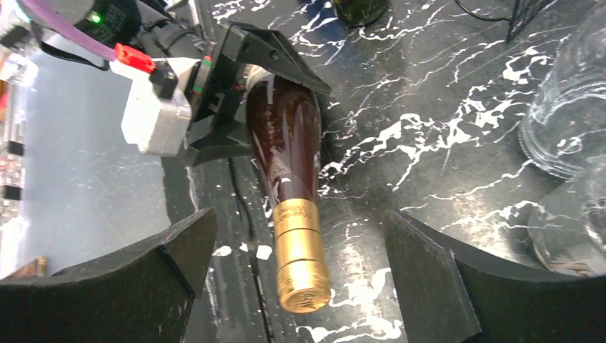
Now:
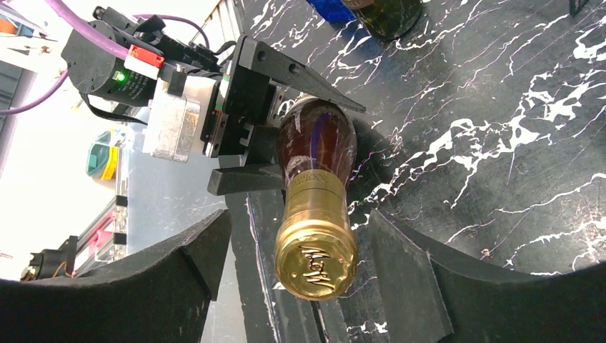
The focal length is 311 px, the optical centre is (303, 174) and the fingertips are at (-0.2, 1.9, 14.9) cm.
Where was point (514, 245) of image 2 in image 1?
[439, 225]
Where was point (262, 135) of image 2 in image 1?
[230, 99]
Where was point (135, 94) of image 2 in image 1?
[104, 38]
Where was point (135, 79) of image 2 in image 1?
[110, 23]
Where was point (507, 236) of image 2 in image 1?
[435, 218]
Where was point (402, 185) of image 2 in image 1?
[352, 166]
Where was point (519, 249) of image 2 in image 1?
[443, 229]
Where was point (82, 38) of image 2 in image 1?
out of view
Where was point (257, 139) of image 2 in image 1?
[226, 104]
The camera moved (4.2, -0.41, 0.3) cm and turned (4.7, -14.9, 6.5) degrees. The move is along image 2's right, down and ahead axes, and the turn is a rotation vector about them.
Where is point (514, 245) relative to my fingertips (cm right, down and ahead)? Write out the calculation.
Match in image 1: (439, 225)
Lens distortion: small
Without the rotation = (439, 225) rotated by (-4.7, 14.9, -6.5) degrees = (562, 239)
Parallax in x = 562 - 514 = 48 px
Pixels from centre = 562 - 303 = 259 px
Depth = (focal length × move right - pixels from centre × move ahead) / parallax = (311 × 4.2 - 259 × 0.3) / 48 = (1306.2 - 77.7) / 48 = 1228.5 / 48 = 25.6 cm
Right of the camera ≈ 17.6 cm
Down from the camera ≈ 5.9 cm
Offset = (right, down, depth) - fingertips = (17.6, 5.9, 25.6) - (-0.2, 1.9, 14.9) = (17.8, 4.0, 10.7) cm
Between the fingers? no
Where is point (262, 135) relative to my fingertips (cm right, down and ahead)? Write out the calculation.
Match in image 1: (230, 99)
Lens distortion: small
Without the rotation = (230, 99) rotated by (-4.7, 14.9, -6.5) degrees = (306, 131)
Parallax in x = 306 - 262 = 44 px
Pixels from centre = 306 - 303 = 3 px
Depth = (focal length × move right - pixels from centre × move ahead) / parallax = (311 × 4.2 - 3 × 0.3) / 44 = (1306.2 - 0.9) / 44 = 1305.3 / 44 = 29.7 cm
Right of the camera = (x - centre x) × depth / focal length = (262 - 303) × 29.7 / 311 = -3.9 cm
Down from the camera = (y - centre y) × depth / focal length = (135 - 174) × 29.7 / 311 = -3.7 cm
Offset = (right, down, depth) - fingertips = (-3.9, -3.7, 29.7) - (-0.2, 1.9, 14.9) = (-3.7, -5.6, 14.8) cm
Between the fingers? no
